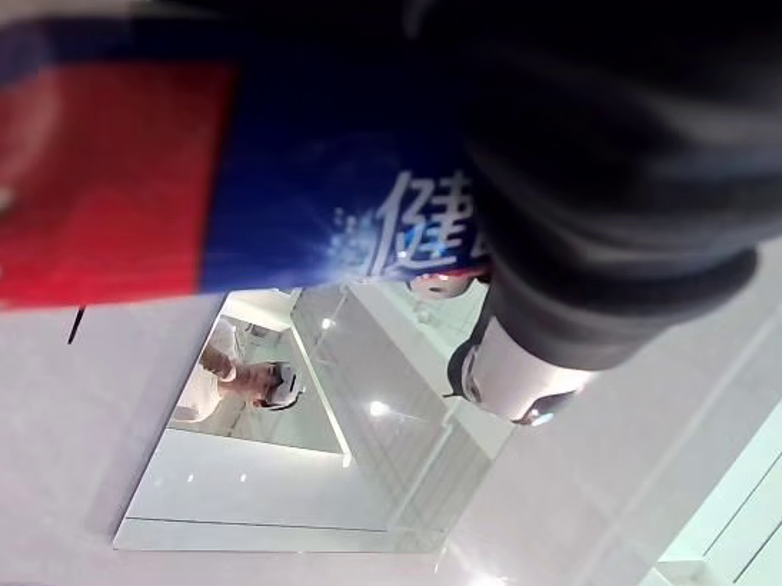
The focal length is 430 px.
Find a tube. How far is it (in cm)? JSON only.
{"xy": [162, 176], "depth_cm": 7.4}
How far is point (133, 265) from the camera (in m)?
0.08
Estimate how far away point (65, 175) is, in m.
0.07
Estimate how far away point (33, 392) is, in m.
0.48
